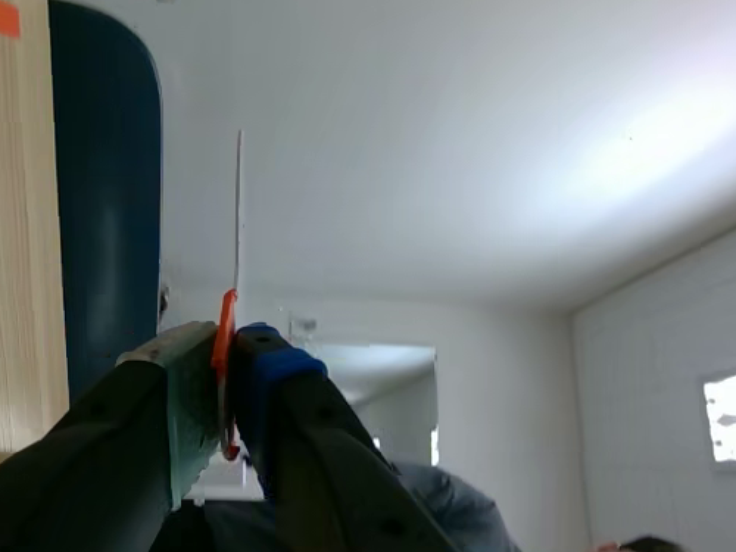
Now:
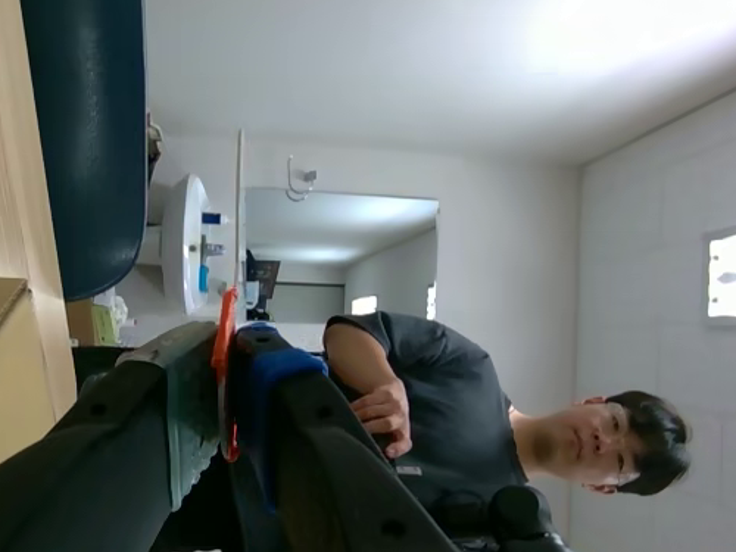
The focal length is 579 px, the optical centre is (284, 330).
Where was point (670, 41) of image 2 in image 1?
[636, 206]
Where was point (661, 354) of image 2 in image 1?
[674, 500]
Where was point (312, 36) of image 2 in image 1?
[312, 201]
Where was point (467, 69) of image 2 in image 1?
[454, 229]
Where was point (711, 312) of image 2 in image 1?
[717, 456]
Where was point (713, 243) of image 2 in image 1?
[707, 386]
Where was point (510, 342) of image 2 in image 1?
[517, 488]
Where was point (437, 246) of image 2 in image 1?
[437, 391]
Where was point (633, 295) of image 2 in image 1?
[637, 438]
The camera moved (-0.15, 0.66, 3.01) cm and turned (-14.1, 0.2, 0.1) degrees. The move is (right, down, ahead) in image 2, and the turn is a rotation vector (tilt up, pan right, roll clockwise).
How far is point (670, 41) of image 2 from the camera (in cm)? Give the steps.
Match in image 1: (636, 206)
Lens distortion: too large to triangulate
Depth by eye ≈ 176.3 cm
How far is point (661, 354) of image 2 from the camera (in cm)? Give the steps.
Match in image 1: (674, 500)
Lens distortion: too large to triangulate
Depth by eye ≈ 227.3 cm
